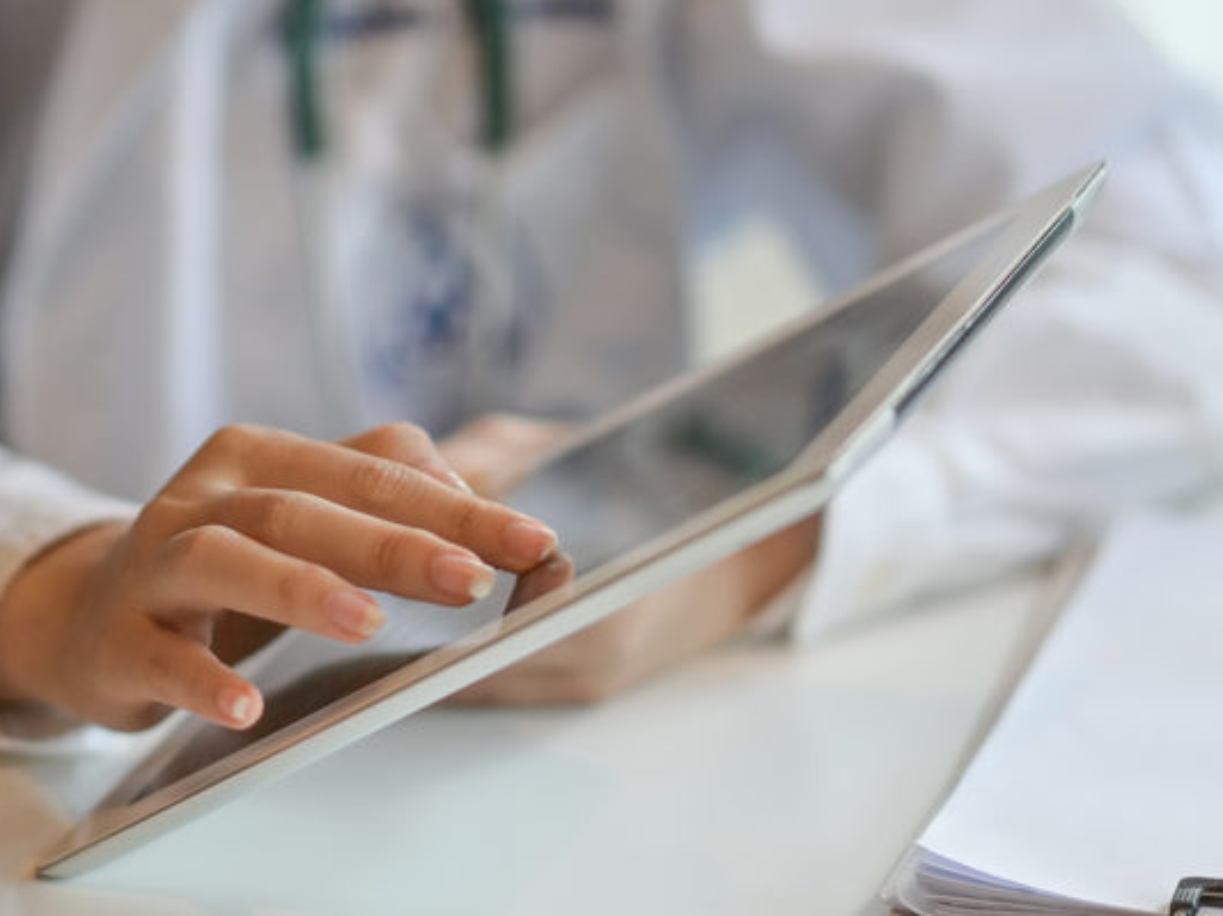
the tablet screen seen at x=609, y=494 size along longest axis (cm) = 23.1
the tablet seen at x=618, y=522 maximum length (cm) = 26.3
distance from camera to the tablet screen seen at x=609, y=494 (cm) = 73.6
